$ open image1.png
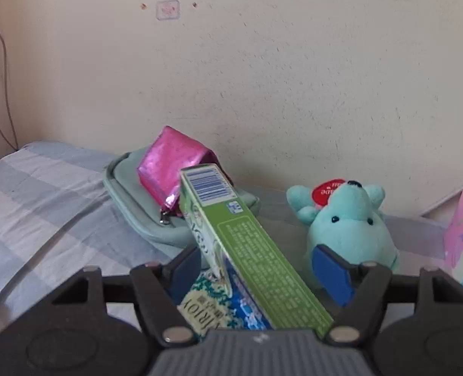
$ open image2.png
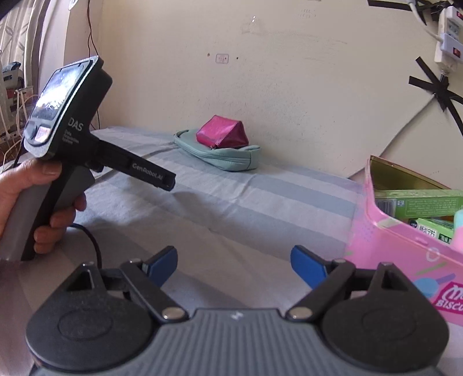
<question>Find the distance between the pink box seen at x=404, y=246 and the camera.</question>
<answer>Roughly 12.3 centimeters</answer>
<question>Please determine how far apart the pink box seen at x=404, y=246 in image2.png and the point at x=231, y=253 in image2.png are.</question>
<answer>Roughly 14.8 centimeters</answer>
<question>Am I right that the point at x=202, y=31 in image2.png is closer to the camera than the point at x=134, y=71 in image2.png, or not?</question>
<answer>Yes</answer>
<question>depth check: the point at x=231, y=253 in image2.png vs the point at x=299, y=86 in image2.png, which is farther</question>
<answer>The point at x=299, y=86 in image2.png</answer>
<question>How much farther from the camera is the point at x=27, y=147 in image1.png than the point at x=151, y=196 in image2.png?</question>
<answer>20.5 centimeters</answer>
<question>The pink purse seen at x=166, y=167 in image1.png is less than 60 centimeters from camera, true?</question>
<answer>Yes</answer>
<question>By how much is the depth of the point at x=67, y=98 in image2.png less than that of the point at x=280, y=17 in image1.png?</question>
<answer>13.8 centimeters</answer>
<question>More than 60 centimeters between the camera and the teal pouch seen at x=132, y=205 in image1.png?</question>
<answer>No</answer>
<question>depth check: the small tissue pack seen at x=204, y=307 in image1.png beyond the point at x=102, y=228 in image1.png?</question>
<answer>No</answer>
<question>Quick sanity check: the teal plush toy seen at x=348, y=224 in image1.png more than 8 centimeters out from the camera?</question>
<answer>Yes</answer>
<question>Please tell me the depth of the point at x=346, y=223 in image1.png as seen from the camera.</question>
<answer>Roughly 18.3 centimeters</answer>
